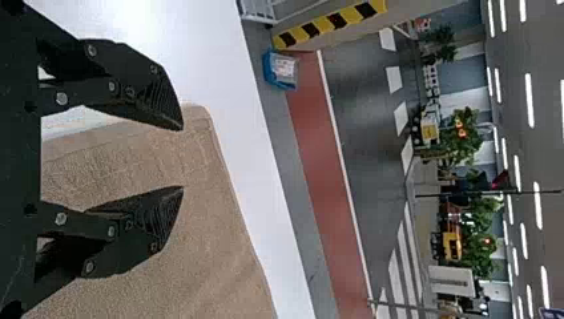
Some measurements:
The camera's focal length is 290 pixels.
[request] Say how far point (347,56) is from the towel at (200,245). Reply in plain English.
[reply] Point (347,56) and the towel at (200,245) sit about 3.82 meters from each other.
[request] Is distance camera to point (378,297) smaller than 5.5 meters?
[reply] yes
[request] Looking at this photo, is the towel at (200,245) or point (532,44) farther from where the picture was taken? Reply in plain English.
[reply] Measured from the camera, the farther of the towel at (200,245) and point (532,44) is point (532,44).
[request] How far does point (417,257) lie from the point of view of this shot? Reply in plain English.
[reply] Seen from the camera, point (417,257) lies at a depth of 6.35 meters.
